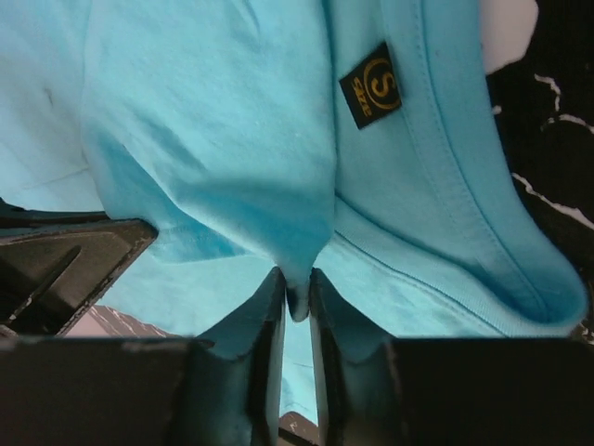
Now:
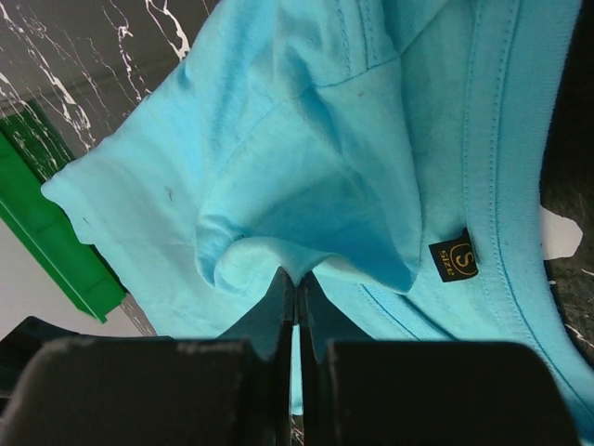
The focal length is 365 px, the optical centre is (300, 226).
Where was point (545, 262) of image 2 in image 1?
[488, 78]
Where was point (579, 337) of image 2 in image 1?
[528, 190]
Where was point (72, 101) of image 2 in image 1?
out of view
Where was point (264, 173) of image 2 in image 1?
[133, 19]
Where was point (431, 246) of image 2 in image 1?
[342, 81]
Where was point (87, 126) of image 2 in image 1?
out of view
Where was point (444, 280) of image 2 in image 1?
[359, 126]
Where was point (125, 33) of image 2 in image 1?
out of view
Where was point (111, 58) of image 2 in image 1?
out of view
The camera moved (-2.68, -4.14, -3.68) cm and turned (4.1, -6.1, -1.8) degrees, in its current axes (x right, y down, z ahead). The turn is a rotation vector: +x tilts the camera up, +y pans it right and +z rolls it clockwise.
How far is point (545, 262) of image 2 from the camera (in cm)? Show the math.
In image 1: (488, 78)
Lens distortion: small
Corrected for the turn = (488, 78) rotated by (-4.1, 6.1, 1.8) degrees = (539, 106)
Parallax in y = 106 - 262 = -156 px
Pixels from centre = 106 - 226 = -120 px
Depth = (focal length · move down - pixels from centre · move ahead) / parallax = (365 · (-4.14) - (-120) · (-3.68)) / (-156) = (-1511.1 - 441.6) / (-156) = -1952.7 / (-156) = 12.5 cm
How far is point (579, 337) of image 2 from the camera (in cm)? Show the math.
In image 1: (528, 190)
Lens distortion: small
Corrected for the turn = (528, 190) rotated by (-4.1, 6.1, 1.8) degrees = (586, 223)
Parallax in y = 223 - 337 = -114 px
Pixels from centre = 223 - 226 = -3 px
Depth = (focal length · move down - pixels from centre · move ahead) / parallax = (365 · (-4.14) - (-3) · (-3.68)) / (-114) = (-1511.1 - 11.04) / (-114) = -1522.14 / (-114) = 13.4 cm
